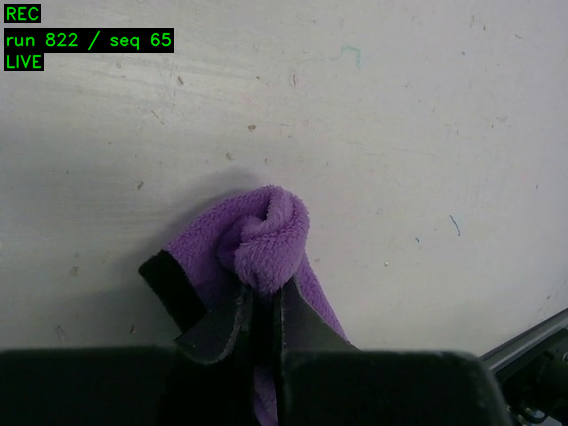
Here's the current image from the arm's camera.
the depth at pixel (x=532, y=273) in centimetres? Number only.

36.1

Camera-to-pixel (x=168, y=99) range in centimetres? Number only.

12.3

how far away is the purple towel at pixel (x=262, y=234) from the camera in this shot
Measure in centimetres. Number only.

11.8

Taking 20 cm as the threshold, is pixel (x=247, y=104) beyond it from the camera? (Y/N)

N.

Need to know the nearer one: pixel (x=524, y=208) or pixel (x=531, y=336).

pixel (x=524, y=208)

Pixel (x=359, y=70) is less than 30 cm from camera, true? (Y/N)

Y.

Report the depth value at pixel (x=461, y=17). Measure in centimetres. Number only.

20.7

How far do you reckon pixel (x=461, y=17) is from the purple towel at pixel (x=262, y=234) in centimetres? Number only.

19.2

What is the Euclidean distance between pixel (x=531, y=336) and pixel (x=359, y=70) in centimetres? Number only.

38.7

